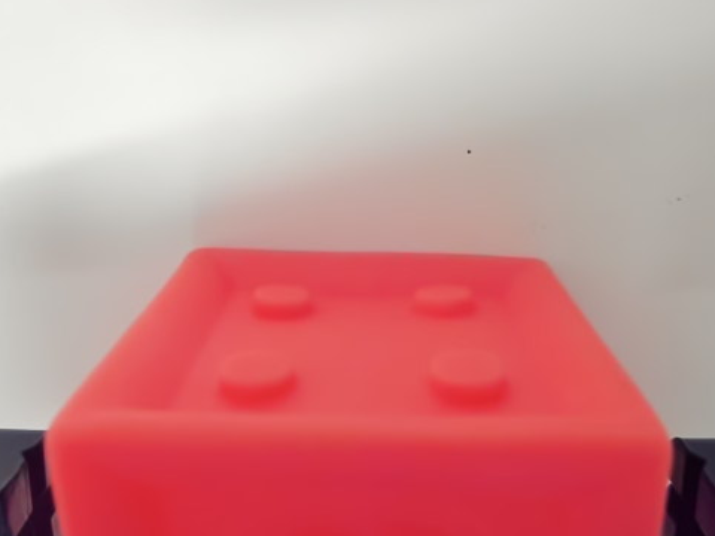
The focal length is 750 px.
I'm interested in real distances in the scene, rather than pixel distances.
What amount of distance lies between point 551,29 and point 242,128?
4.5 cm

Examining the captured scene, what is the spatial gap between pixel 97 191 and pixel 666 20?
84mm

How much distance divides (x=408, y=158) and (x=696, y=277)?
0.154ft

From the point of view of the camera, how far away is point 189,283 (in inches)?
3.88

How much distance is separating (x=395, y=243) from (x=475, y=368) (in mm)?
40

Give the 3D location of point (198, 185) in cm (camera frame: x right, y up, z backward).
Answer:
(-2.3, 1.2, -11.1)

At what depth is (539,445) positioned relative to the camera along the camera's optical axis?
0.067m

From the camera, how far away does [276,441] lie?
67 mm

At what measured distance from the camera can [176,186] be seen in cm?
11.1

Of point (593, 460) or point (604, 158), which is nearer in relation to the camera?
point (593, 460)

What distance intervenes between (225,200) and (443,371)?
50mm

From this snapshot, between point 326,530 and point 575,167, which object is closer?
point 326,530

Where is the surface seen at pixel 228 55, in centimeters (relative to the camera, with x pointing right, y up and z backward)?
(-1.8, 2.9, -10.5)

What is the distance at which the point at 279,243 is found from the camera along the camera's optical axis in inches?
4.44

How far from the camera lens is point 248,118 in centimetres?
10.7

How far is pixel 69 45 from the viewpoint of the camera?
105 mm

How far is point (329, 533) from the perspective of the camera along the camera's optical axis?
0.229ft

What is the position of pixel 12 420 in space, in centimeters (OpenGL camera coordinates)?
(-5.5, -2.4, -12.3)

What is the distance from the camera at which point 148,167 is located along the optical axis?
110mm

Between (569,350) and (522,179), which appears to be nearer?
(569,350)

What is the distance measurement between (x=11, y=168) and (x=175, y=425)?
2.40 inches
